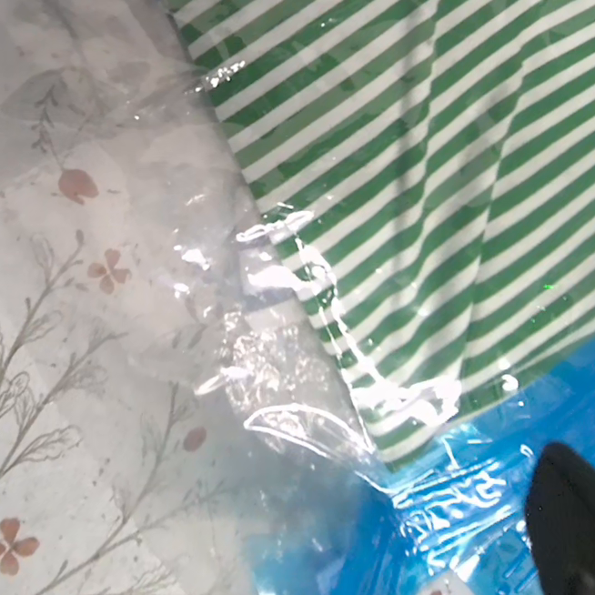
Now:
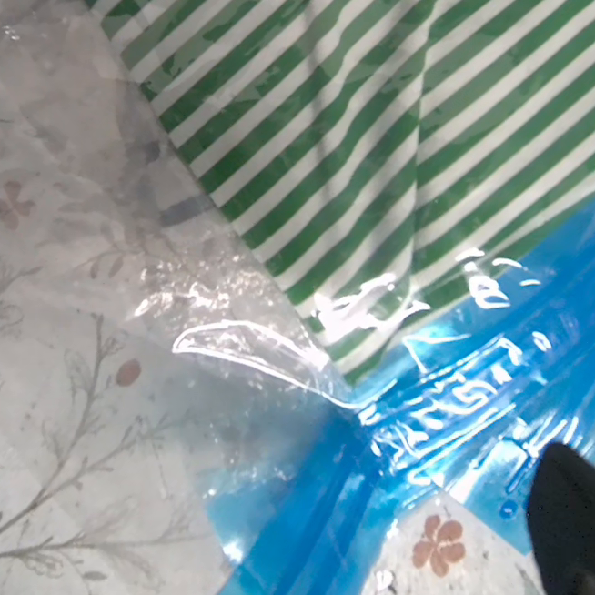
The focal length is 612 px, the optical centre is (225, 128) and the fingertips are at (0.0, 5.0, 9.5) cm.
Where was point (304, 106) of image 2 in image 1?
[389, 221]
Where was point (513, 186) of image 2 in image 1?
[547, 313]
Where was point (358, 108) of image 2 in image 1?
[430, 228]
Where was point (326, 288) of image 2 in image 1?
[386, 383]
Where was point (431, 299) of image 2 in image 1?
[469, 404]
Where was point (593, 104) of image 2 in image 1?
out of view
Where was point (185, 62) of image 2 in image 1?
[296, 169]
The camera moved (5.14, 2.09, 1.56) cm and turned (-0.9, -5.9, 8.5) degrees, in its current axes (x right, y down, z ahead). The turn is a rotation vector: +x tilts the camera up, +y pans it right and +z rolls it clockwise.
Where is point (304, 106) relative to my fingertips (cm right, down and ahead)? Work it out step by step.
Same point in image 1: (389, 221)
Lens distortion: small
With the camera's turn undone = (389, 221) rotated by (0.9, 5.9, -8.5) degrees = (470, 183)
Disparity in x = 470 − 304 = 166 px
Pixels from centre = 470 − 225 = 245 px
Depth = (focal length × move right − pixels from centre × move ahead) ÷ disparity = (612 × 5.14 − 245 × 1.56) ÷ 166 = (3145.68 − 382.2) ÷ 166 = 2763.48 ÷ 166 = 16.6 cm
Right of the camera = (x − centre x) × depth ÷ focal length = (304 − 225) × 16.6 ÷ 612 = 2.1 cm
Down from the camera = (y − centre y) × depth ÷ focal length = (106 − 128) × 16.6 ÷ 612 = -0.6 cm
From the fingertips = (right, down, depth) − fingertips = (2.1, -0.6, 16.6) − (0.0, 5.0, 9.5) = (2.1, -5.6, 7.1) cm
If I closed now, would that point be between the fingertips? no
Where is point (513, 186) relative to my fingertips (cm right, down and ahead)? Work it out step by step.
Same point in image 1: (547, 313)
Lens distortion: small
With the camera's turn undone = (547, 313) rotated by (0.9, 5.9, -8.5) degrees = (656, 257)
Disparity in x = 656 − 513 = 143 px
Pixels from centre = 656 − 225 = 431 px
Depth = (focal length × move right − pixels from centre × move ahead) ÷ disparity = (612 × 5.14 − 431 × 1.56) ÷ 143 = (3145.68 − 672.36) ÷ 143 = 2473.32 ÷ 143 = 17.3 cm
Right of the camera = (x − centre x) × depth ÷ focal length = (513 − 225) × 17.3 ÷ 612 = 8.1 cm
Down from the camera = (y − centre y) × depth ÷ focal length = (186 − 128) × 17.3 ÷ 612 = 1.6 cm
From the fingertips = (right, down, depth) − fingertips = (8.1, 1.6, 17.3) − (0.0, 5.0, 9.5) = (8.1, -3.4, 7.8) cm
If I closed now, would that point be between the fingertips? no
